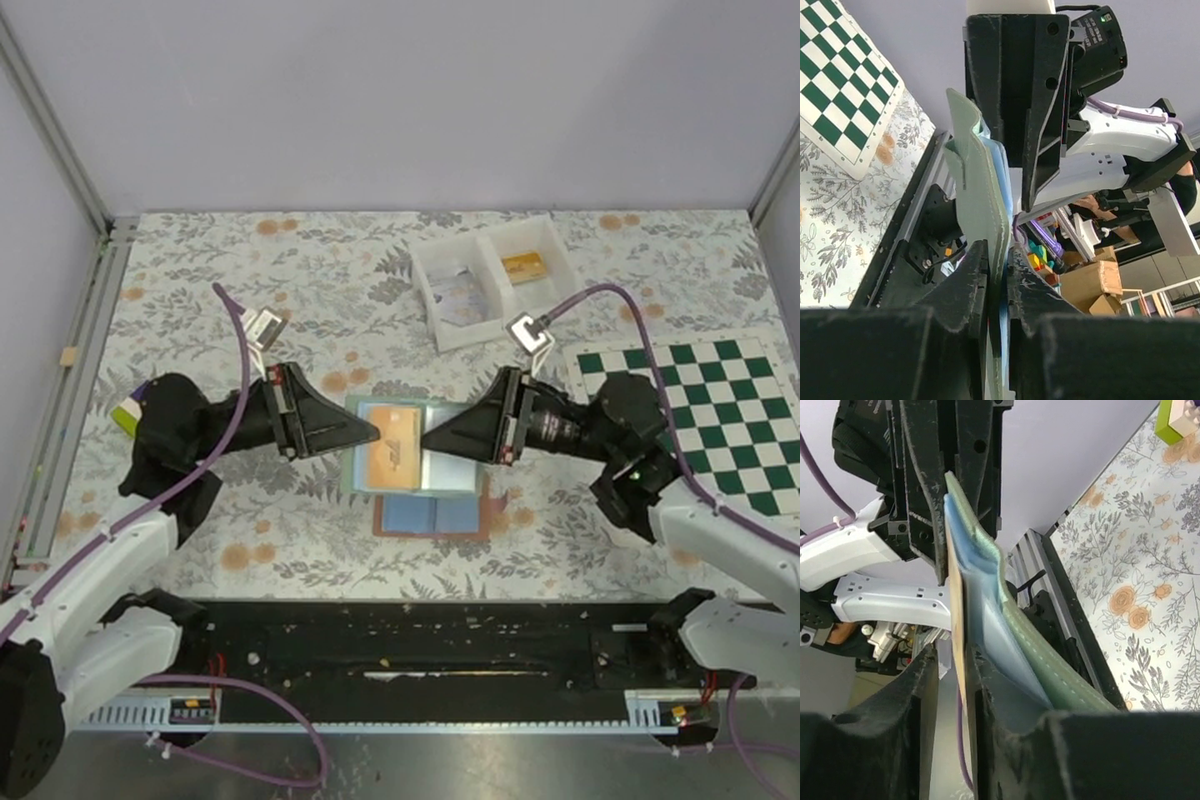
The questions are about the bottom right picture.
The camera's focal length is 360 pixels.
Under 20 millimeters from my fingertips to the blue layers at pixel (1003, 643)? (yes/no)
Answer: no
